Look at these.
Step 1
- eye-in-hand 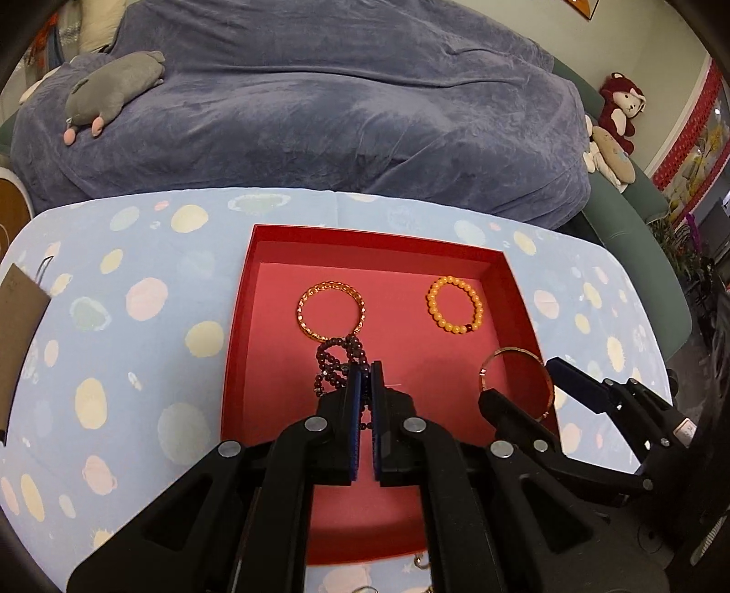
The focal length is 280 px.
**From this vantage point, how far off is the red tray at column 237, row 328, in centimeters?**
17.3

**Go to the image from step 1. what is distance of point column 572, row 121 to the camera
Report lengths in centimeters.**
81.6

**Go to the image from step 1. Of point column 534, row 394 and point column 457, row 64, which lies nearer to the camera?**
point column 534, row 394

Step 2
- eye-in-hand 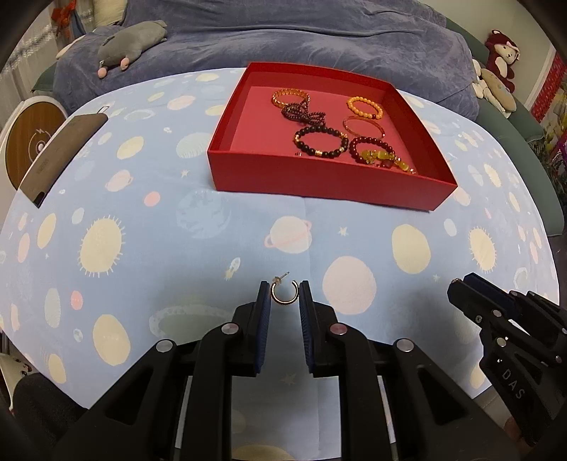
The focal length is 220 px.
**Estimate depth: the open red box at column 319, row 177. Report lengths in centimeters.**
17.7

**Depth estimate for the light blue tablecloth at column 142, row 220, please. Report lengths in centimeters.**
18.0

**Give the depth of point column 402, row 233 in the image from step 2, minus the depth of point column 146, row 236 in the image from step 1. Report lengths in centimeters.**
-4.0

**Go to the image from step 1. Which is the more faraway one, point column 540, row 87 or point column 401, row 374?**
point column 540, row 87

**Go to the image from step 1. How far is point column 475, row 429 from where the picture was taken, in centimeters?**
20.7

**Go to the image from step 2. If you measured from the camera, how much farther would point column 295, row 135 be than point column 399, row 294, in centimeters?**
7.2

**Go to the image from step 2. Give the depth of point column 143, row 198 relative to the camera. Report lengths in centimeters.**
19.2

